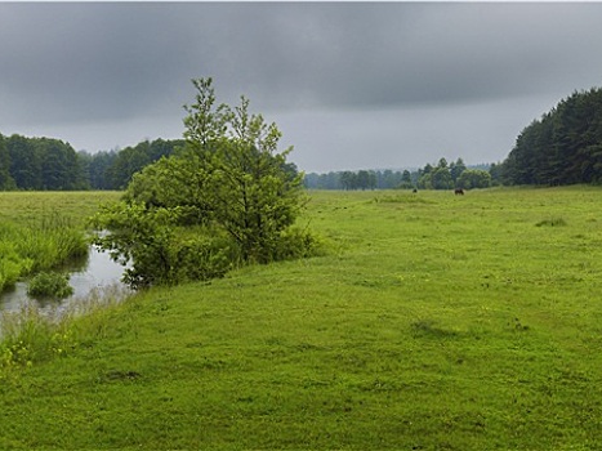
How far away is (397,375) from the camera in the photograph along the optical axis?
9350 millimetres

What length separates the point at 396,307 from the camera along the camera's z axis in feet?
45.0

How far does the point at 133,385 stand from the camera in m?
9.18

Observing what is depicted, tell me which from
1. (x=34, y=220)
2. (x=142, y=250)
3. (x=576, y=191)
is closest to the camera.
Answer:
(x=142, y=250)

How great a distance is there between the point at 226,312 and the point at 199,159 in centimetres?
1140

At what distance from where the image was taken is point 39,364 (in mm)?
10502

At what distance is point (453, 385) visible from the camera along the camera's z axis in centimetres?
889

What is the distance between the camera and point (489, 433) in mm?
7474

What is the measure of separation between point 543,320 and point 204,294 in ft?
28.6

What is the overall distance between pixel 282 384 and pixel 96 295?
10.9m

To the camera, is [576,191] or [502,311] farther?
[576,191]

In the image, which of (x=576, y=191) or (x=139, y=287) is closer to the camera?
(x=139, y=287)

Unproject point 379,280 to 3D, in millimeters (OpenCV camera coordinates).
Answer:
(2309, 1611, 17107)

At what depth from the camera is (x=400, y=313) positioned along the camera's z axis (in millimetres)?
13097

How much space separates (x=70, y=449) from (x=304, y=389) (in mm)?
3366

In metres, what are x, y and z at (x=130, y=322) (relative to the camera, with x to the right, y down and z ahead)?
(-3.92, 2.24, 13.30)

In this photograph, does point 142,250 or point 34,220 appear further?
point 34,220

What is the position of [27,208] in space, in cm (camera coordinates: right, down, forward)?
(-2638, -168, 5554)

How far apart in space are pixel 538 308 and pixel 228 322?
7.12 metres

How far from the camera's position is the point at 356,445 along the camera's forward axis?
7217 millimetres

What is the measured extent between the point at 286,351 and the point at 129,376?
280cm

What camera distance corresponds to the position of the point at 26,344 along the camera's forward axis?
11427 millimetres

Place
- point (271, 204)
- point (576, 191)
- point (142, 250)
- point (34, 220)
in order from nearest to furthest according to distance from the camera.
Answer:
point (142, 250) → point (271, 204) → point (34, 220) → point (576, 191)
